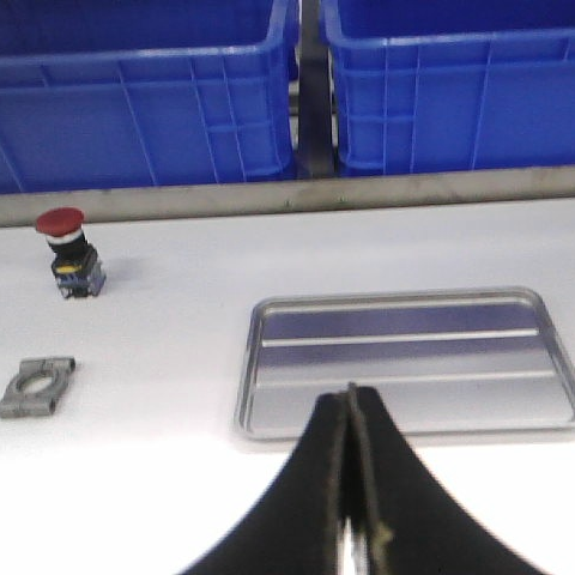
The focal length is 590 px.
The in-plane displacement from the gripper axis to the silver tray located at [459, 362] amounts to 8.5cm to the right and 14.4cm down.
